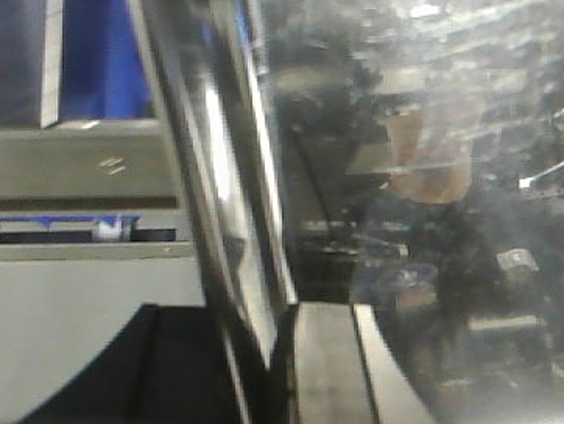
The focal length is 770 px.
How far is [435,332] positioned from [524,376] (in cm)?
3.8

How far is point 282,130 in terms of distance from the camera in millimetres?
183

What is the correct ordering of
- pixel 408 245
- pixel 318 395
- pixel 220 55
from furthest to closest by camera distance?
pixel 408 245 → pixel 220 55 → pixel 318 395

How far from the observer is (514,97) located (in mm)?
192

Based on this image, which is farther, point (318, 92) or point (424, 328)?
point (424, 328)

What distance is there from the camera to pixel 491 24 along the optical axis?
7.05 inches

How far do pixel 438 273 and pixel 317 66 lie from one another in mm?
85

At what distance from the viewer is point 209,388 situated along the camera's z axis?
9.4 centimetres

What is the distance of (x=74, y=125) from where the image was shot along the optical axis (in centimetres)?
24.1

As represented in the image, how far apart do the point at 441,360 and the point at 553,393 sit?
0.041m

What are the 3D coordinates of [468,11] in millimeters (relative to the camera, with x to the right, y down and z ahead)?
(42, -45, 176)

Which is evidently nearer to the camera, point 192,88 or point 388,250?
point 192,88

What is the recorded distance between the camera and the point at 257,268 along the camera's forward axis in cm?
11.0

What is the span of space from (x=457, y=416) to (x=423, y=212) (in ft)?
0.304

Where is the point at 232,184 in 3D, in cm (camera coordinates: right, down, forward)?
(-0.7, -0.4, 10.3)

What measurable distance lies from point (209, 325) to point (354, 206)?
0.361 ft

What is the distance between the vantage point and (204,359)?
0.100m

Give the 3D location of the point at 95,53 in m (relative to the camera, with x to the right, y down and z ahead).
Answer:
(-0.061, -0.052, 0.247)

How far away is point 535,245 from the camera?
0.225 meters

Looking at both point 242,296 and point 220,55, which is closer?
point 242,296

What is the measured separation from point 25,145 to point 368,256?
114 mm

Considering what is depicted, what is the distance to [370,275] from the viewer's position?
231 mm

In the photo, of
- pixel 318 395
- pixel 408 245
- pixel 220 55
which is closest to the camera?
pixel 318 395
